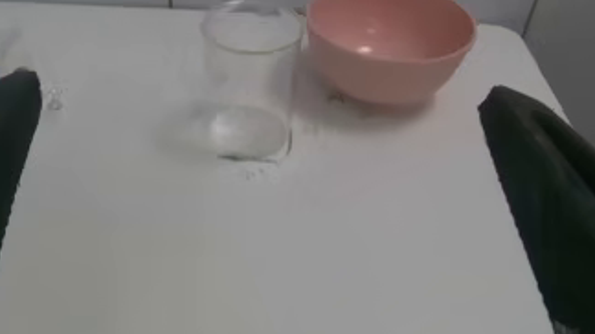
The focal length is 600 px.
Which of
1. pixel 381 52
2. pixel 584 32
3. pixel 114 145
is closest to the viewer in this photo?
pixel 114 145

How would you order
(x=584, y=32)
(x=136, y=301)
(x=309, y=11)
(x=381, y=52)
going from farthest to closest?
(x=584, y=32) → (x=381, y=52) → (x=309, y=11) → (x=136, y=301)

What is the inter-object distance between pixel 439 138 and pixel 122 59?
30.7 centimetres

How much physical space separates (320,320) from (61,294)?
0.166 m

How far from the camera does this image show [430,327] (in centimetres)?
39.3

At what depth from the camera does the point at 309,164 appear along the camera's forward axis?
0.488 m

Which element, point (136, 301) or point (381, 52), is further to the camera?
point (381, 52)

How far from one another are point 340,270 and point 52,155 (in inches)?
9.66

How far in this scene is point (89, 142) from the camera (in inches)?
18.92

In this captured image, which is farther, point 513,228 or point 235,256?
point 513,228

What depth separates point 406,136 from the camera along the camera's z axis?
0.525 m

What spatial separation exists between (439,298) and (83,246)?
241 millimetres

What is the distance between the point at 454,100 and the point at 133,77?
0.982ft

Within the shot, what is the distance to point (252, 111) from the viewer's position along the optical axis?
0.517 m

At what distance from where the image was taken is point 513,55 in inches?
25.04

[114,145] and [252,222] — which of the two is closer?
[252,222]

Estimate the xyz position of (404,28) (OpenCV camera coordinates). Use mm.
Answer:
(102, -135, 590)

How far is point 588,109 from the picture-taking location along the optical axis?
763 mm

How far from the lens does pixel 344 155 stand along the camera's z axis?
0.499 m

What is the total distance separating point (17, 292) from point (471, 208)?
1.077ft

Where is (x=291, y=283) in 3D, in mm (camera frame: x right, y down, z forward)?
(-6, 76, 404)

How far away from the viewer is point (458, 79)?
0.592 meters

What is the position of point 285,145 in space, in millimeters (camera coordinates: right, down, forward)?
(-11, -18, 500)
